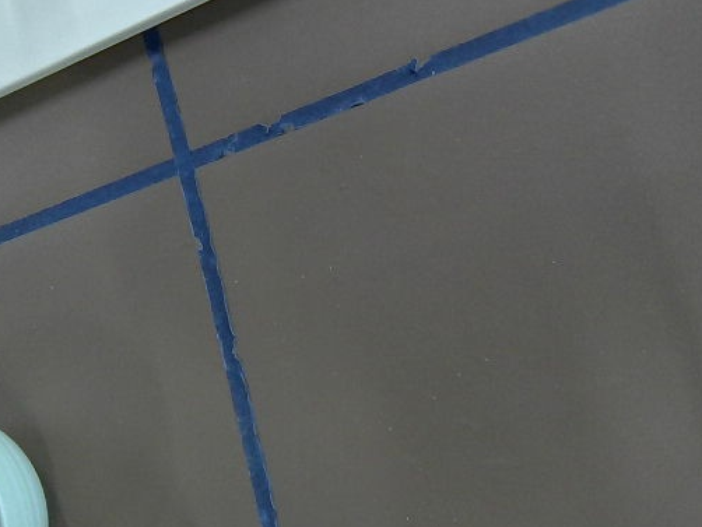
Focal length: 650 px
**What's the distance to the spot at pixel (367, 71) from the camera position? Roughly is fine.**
The photo places the spot at pixel (367, 71) at a depth of 32 cm.

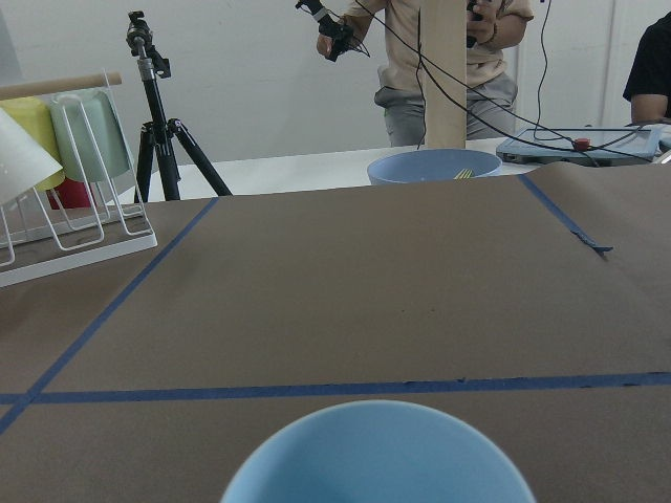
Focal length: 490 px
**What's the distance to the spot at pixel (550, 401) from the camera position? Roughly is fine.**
The photo places the spot at pixel (550, 401) at a depth of 26 cm.

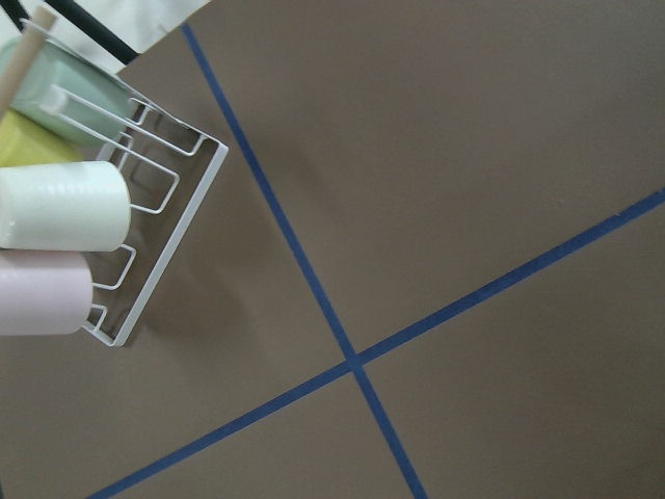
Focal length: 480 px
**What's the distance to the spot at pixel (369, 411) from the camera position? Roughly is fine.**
The photo places the spot at pixel (369, 411) at a depth of 39 cm.

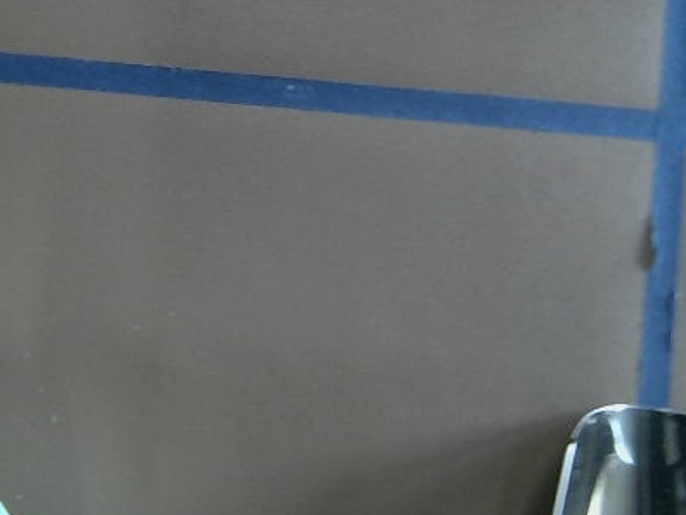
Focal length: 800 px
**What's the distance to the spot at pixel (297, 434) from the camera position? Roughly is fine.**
The photo places the spot at pixel (297, 434) at a depth of 25 cm.

